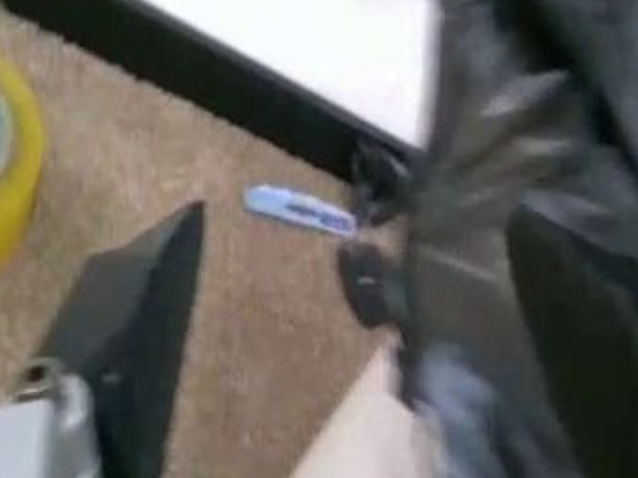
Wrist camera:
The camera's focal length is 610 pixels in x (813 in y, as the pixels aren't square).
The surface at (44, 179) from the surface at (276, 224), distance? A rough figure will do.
Around 0.18 m, point to point.
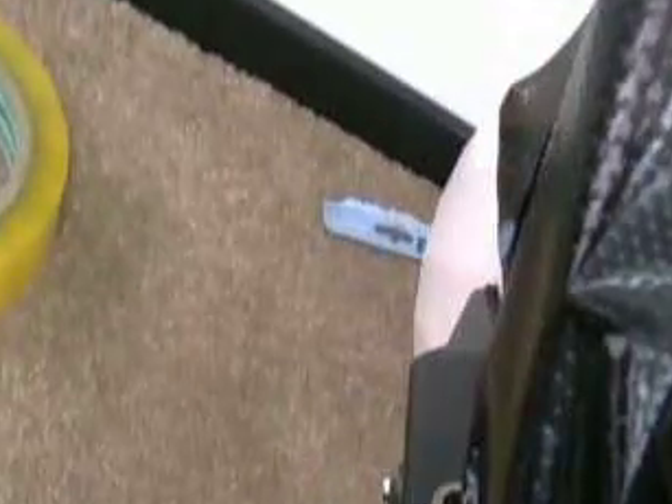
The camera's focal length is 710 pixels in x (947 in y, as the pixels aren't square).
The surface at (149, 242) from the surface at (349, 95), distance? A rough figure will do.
Around 0.16 m, point to point.
